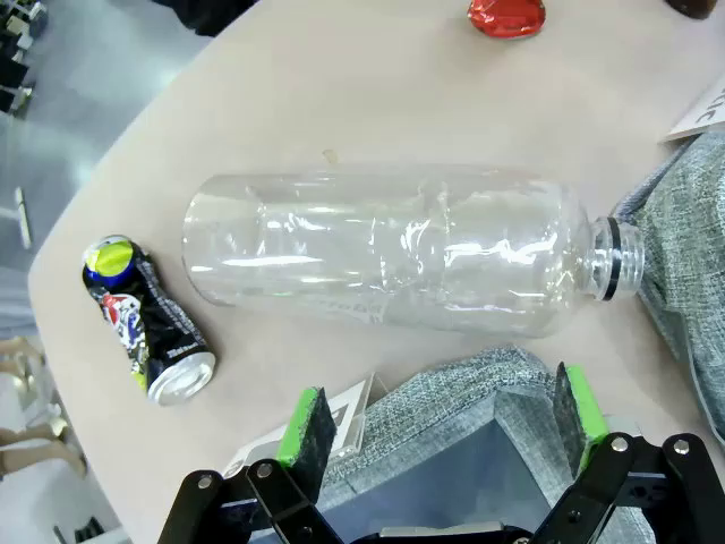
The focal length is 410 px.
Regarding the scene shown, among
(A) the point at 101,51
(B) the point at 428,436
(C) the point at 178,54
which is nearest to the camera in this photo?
(B) the point at 428,436

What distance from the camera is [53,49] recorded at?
2.054 meters

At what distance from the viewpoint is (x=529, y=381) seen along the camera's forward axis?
15.8 centimetres

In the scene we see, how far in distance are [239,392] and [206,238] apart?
0.426 ft

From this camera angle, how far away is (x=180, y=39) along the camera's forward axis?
1545mm

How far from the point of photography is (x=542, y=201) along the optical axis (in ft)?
0.518

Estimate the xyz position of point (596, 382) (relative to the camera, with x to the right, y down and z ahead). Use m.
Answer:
(0.138, 0.061, 0.210)

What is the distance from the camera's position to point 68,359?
34.2 centimetres

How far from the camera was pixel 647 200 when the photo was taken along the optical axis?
0.183 metres

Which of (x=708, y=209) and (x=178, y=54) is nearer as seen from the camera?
(x=708, y=209)

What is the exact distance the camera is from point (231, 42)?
12.38 inches

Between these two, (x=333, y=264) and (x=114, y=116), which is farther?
(x=114, y=116)

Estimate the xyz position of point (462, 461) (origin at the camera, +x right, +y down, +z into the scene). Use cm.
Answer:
(6.0, 11.0, 22.4)

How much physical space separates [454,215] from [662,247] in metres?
0.105

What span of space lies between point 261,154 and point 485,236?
0.641ft

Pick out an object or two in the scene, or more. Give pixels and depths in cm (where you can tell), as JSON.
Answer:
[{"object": "dented dark can", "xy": [146, 321], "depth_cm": 25.2}, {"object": "clear bottle", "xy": [397, 254]}]

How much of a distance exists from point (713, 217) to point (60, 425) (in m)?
2.100

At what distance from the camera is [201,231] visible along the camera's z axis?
19.8 cm
